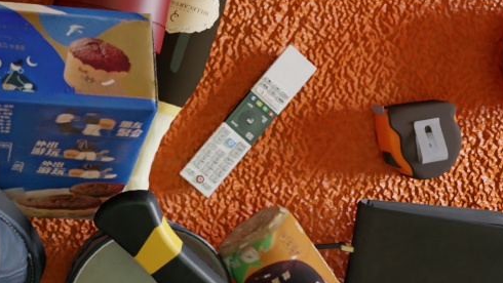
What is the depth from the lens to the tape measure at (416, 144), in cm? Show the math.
Edge pixels: (377, 139), (461, 139)
Real size parallel to the image plane ≈ 6.2 cm
Size in pixels = 461 − 377 = 84 px
Focal length ≈ 940 px
Distance = focal length × real size / size in pixels = 940 × 6.2 / 84 = 69.4 cm
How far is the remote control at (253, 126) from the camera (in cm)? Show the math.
Edge pixels: (303, 56), (192, 187)
Real size parallel to the image plane ≈ 12.5 cm
Size in pixels = √((303 − 192)² + (187 − 56)²) = 172 px
Distance = focal length × real size / size in pixels = 940 × 12.5 / 172 = 68.3 cm
